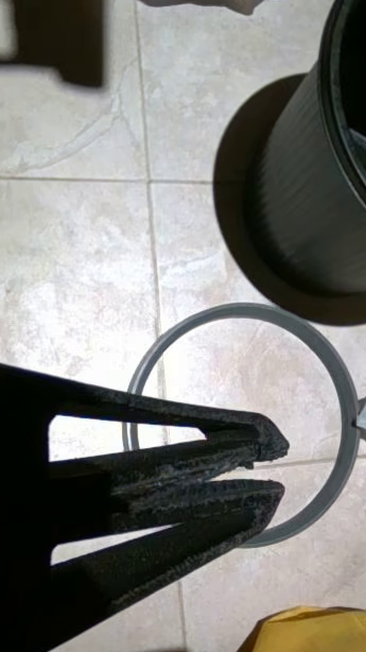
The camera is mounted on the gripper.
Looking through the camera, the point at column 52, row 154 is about 700 mm away.
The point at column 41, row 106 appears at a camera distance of 706 mm.
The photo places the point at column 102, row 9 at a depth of 737 mm.
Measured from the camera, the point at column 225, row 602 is 672 mm away.
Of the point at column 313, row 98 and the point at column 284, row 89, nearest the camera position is the point at column 313, row 98.
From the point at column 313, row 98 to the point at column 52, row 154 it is 264 mm.
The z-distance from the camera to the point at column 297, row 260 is 688 mm.
